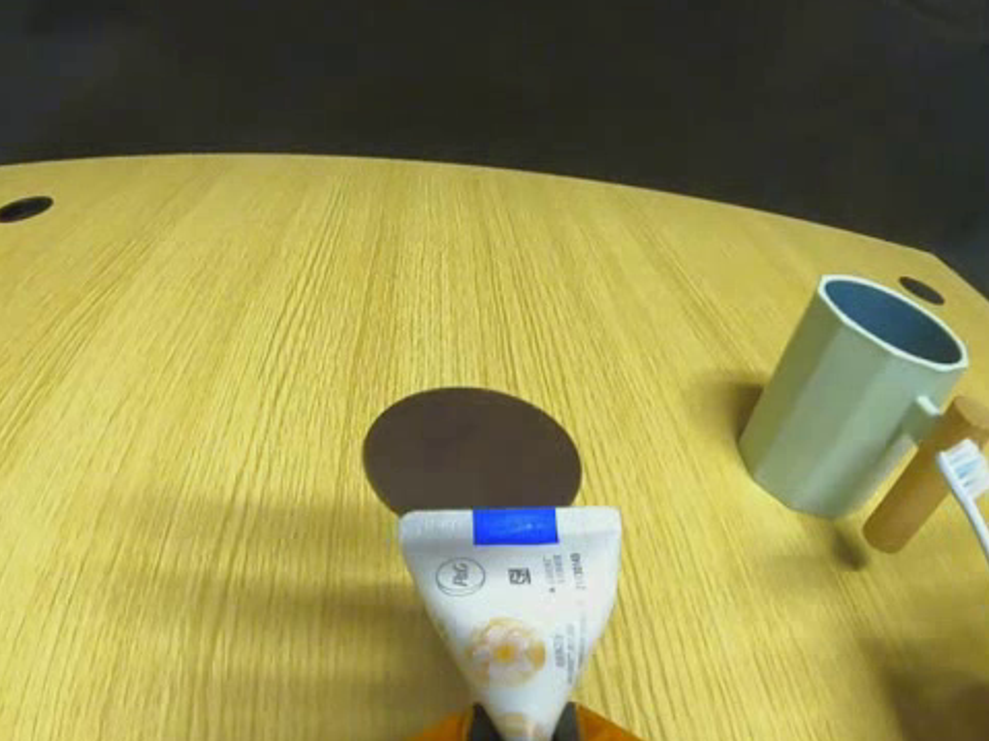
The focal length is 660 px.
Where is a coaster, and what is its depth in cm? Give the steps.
Location: (471, 444)
Opposite edges: (361, 452), (574, 443)
Size in pixels = √((574 − 361)² + (452 − 443)²) = 213 px
Actual size ≈ 9.1 cm
Distance = focal length × actual size / size in pixels = 660 × 9.1 / 213 = 28.2 cm
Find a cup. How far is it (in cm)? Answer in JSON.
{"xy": [847, 393], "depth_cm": 24.0}
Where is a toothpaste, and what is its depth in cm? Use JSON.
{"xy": [513, 609], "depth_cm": 12.4}
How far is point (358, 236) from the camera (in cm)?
40.4
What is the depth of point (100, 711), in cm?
15.7
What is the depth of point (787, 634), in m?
0.228
